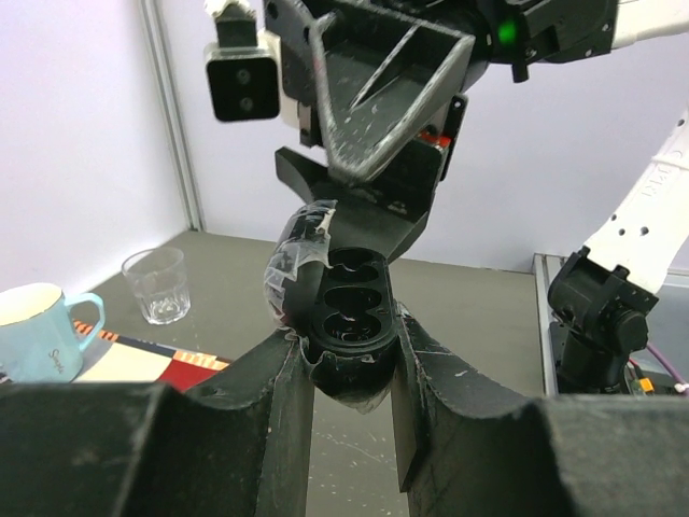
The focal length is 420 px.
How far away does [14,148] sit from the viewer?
596 mm

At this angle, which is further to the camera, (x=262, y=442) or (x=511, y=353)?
(x=511, y=353)

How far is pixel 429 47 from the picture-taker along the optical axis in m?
0.168

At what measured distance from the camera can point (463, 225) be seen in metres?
0.772

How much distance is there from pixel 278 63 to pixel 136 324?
50.0 cm

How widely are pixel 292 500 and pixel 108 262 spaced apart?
815 millimetres

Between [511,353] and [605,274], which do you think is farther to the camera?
[511,353]

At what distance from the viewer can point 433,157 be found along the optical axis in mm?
203

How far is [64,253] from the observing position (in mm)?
687

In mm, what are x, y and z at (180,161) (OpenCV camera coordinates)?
(-362, -209, 892)

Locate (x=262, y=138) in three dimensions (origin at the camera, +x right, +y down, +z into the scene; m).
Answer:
(-0.172, -0.236, 0.822)

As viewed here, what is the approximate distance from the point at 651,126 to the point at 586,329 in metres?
0.395

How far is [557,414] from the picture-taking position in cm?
3.3

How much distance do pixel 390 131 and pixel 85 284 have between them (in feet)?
2.501

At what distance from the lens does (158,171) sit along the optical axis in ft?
2.818

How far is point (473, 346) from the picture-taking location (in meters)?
0.549

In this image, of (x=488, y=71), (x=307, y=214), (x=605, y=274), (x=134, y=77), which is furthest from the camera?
(x=134, y=77)

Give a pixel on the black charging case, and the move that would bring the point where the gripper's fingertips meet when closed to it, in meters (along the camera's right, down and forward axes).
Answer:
(350, 312), offset (-0.001, -0.003, -0.022)
